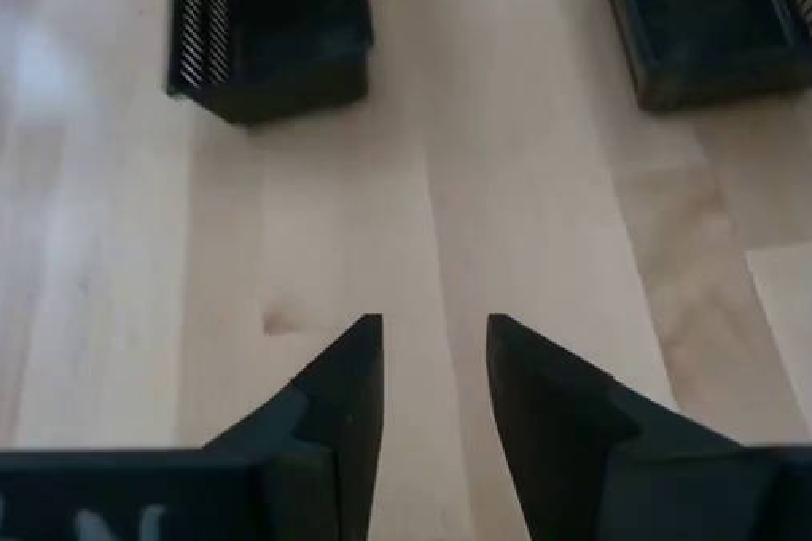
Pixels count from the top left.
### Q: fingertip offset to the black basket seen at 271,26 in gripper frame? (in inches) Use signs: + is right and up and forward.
(-3.7, 3.1, 10.4)

